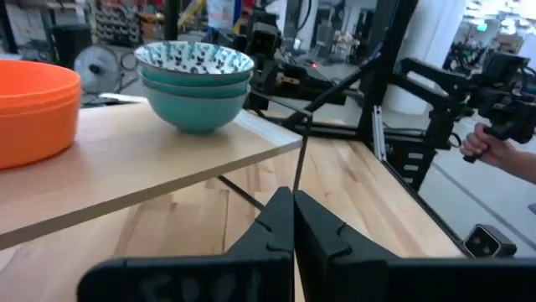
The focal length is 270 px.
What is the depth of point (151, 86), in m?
0.26
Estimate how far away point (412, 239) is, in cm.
42.0
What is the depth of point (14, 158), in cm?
19.2
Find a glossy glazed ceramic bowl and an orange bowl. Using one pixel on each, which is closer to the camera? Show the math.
Glossy glazed ceramic bowl: at (231, 91), depth ≈ 26.7 cm
Orange bowl: at (38, 132), depth ≈ 19.6 cm
Compare the depths: 19.6 < 26.7
Answer: orange bowl
